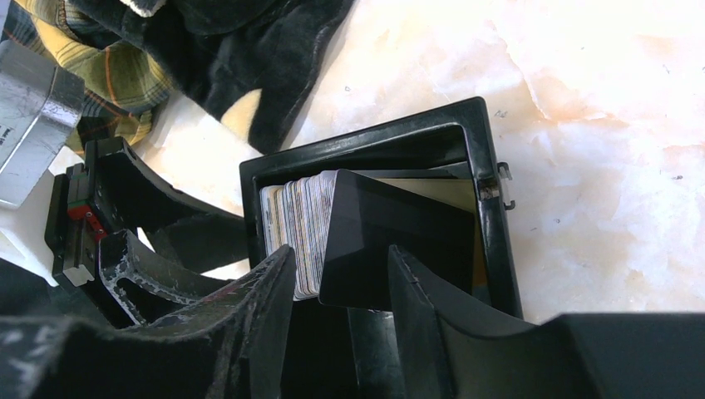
Prompt: Quick one: how much further out is the spot at pixel (132,223) than the spot at pixel (413,233)? A rough figure will do. Answer in a sentence.
Response: With the spot at pixel (413,233) set to zero depth, the spot at pixel (132,223) sits at 2in.

Prompt: Quick one: how much further out is the spot at pixel (330,25) than the spot at pixel (270,347)? A rough figure will do. Answer in a sentence.
Response: With the spot at pixel (270,347) set to zero depth, the spot at pixel (330,25) sits at 5in.

Prompt: Not the pixel distance, the real one: how far is the spot at pixel (270,347) from the spot at pixel (132,223)? A rough figure will do. Reply in plain English.
Response: Straight-line distance, the spot at pixel (270,347) to the spot at pixel (132,223): 5in.

Prompt: Depth of the spot at pixel (427,134) from the viewer? A rough figure will do. Tell me briefly.
Response: The spot at pixel (427,134) is at a depth of 6in.

